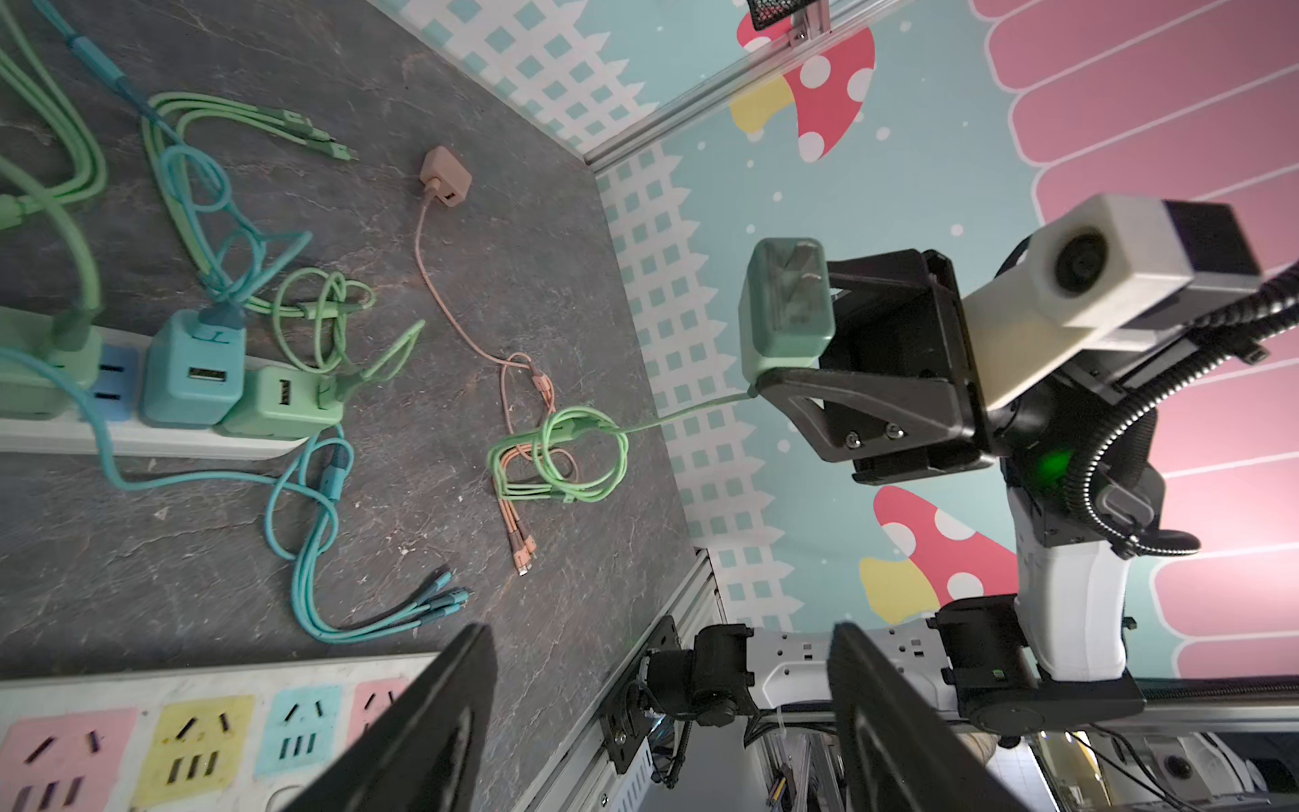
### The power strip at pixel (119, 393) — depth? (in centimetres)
21.0 centimetres

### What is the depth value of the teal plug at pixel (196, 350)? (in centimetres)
20.3 centimetres

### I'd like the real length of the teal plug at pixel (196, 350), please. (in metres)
0.053 metres

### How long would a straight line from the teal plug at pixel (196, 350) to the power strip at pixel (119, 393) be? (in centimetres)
4.7 centimetres

